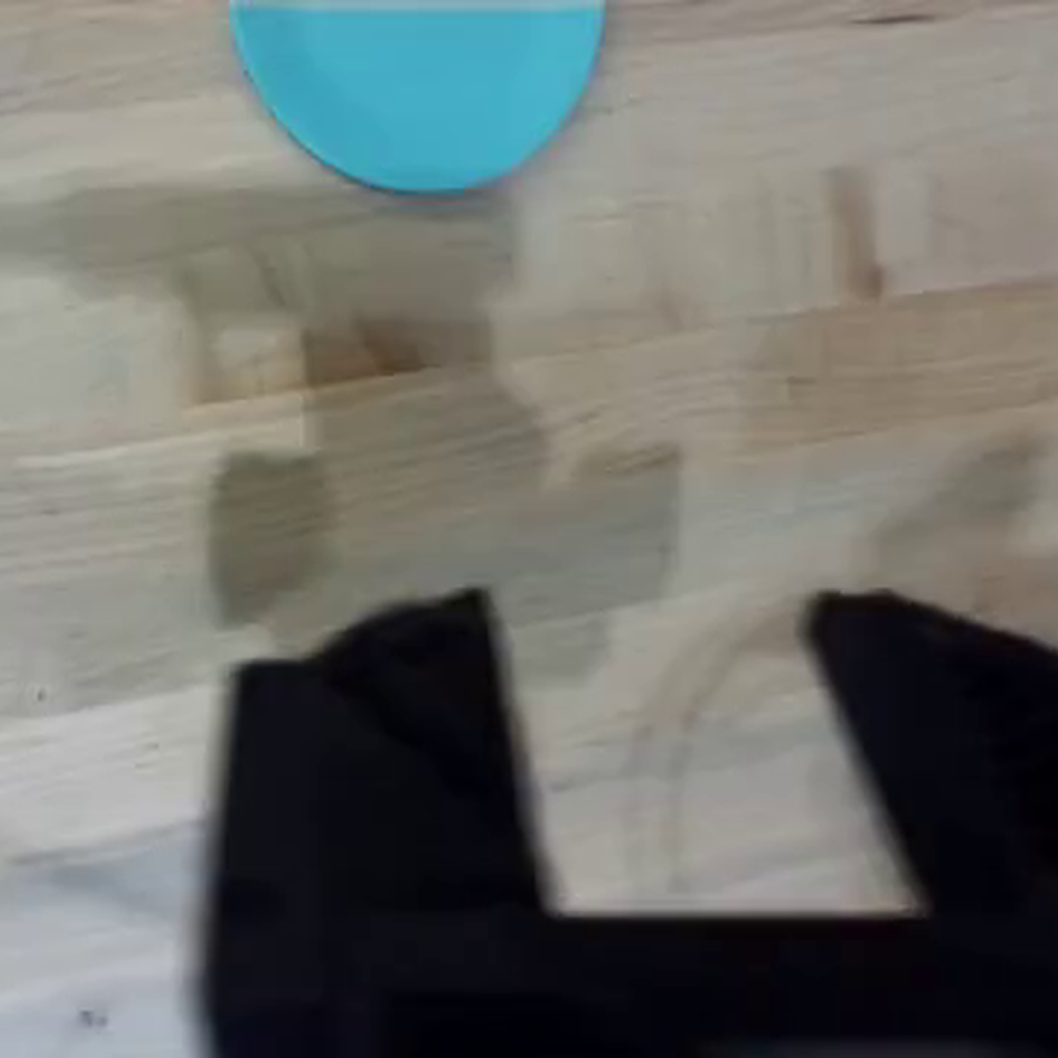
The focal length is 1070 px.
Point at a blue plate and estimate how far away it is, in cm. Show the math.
Position in the image: (421, 89)
Endpoints: (260, 96), (577, 96)
Size in pixels = 577 - 260 = 317 px
Actual size: about 9.8 cm
Distance = focal length * actual size / size in pixels = 1070 * 9.8 / 317 = 33.1 cm
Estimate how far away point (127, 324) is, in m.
0.330
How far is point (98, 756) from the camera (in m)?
0.352
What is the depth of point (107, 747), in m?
0.352
